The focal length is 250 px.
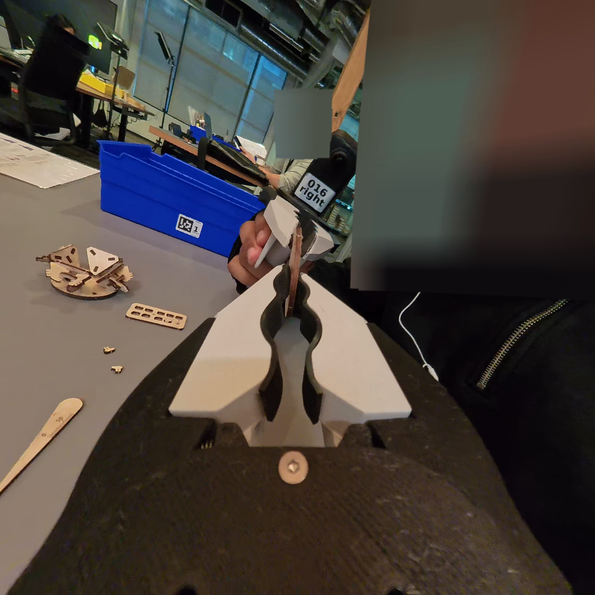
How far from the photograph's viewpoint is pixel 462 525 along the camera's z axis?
4.3 centimetres

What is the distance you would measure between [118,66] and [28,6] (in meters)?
2.471

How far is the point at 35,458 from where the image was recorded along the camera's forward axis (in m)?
0.134

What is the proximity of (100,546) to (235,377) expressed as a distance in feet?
0.129

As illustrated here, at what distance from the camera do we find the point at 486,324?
240 mm

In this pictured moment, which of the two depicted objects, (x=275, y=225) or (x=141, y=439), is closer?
(x=141, y=439)

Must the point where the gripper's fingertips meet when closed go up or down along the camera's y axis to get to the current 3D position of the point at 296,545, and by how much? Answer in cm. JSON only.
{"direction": "down", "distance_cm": 5.5}

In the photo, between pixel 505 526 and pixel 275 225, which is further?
pixel 275 225

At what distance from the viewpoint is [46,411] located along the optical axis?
0.153 m

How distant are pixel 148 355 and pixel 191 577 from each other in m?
0.215

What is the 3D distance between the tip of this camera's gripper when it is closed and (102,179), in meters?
0.413

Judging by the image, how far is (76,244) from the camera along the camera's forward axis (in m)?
0.305

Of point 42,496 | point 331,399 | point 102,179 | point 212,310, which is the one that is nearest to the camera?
point 331,399

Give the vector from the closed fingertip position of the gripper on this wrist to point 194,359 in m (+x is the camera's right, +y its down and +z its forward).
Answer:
(-0.033, 0.034, -0.073)

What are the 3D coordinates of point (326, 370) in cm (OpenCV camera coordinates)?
(0.9, 2.2, 7.6)

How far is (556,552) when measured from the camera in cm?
16.5

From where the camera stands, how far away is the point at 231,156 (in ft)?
4.844

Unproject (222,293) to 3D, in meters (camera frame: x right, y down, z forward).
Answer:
(-0.109, -0.007, 0.365)

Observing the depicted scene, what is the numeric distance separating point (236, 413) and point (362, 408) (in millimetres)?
33

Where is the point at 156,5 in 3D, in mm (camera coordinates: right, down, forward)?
(-2642, -5473, 4673)

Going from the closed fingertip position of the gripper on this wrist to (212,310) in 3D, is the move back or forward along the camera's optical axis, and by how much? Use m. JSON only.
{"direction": "forward", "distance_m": 0.165}

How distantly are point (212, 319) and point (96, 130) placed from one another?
209.15 inches

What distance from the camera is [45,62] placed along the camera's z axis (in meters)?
1.389

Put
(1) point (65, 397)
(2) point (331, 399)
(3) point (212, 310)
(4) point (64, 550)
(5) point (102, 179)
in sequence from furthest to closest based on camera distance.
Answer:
(5) point (102, 179), (3) point (212, 310), (1) point (65, 397), (2) point (331, 399), (4) point (64, 550)

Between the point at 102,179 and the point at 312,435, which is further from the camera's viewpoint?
the point at 102,179

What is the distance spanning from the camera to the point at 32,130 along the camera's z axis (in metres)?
1.488

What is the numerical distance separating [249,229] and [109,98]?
4.049 metres
